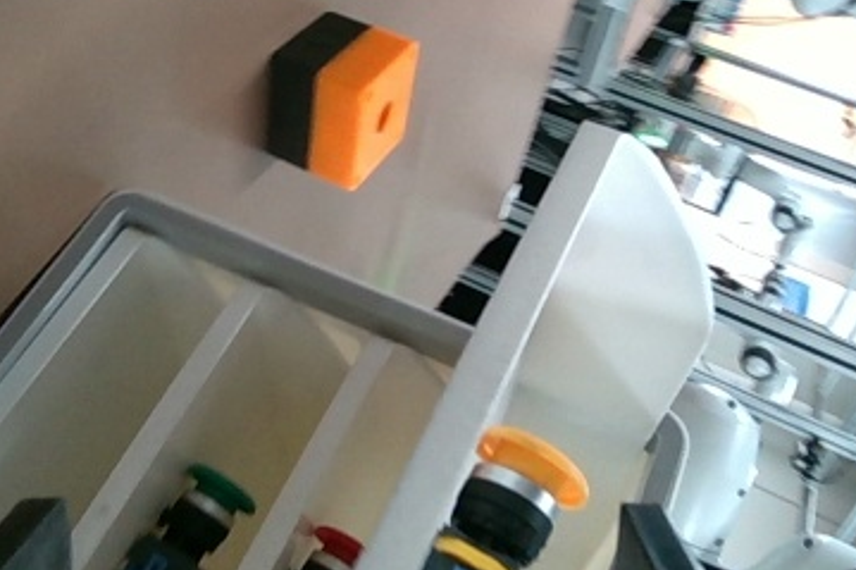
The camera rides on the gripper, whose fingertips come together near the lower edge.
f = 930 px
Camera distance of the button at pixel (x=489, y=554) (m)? Its depth is about 0.264 m.
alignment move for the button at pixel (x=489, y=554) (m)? 0.035 m right and 0.047 m down should do it.
